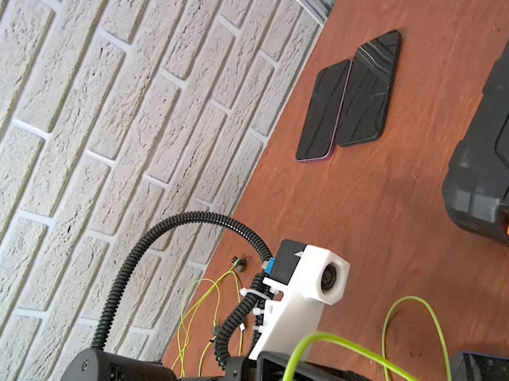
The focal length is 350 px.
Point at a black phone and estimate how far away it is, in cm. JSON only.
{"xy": [375, 60], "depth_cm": 46.2}
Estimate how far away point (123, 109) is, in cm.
55.2
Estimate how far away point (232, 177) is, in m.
0.673
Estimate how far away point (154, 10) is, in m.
0.541
